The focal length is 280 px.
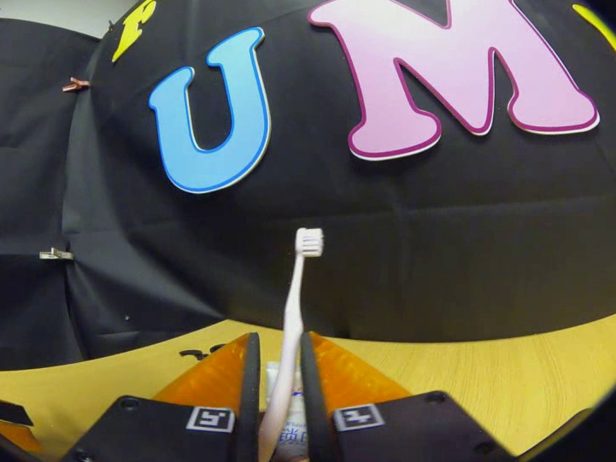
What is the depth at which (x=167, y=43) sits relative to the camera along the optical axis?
0.436 m

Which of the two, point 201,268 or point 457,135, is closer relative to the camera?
point 457,135

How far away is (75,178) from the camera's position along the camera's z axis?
626 mm

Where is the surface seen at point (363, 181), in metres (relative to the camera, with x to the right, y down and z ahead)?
(0.076, -0.074, 0.360)

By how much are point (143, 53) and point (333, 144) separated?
24.04 inches

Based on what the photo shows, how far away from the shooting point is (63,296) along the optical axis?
59.8 centimetres

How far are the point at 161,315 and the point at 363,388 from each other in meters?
0.680

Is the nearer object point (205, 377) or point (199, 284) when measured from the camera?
point (205, 377)

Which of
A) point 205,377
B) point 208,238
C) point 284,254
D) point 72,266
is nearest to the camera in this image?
point 205,377

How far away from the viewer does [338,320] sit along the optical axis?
0.445m

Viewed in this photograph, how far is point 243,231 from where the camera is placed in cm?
47.9

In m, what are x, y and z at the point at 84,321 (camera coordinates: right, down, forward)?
(-0.706, 0.356, 0.621)

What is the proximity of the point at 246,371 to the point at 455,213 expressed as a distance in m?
0.311

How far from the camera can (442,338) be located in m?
0.359

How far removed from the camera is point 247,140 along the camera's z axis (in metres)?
0.418

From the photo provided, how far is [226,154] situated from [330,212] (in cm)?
21.2

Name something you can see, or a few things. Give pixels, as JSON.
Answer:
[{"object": "white toothpaste tube", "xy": [284, 418]}]

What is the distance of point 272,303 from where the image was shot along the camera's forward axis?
19.81 inches
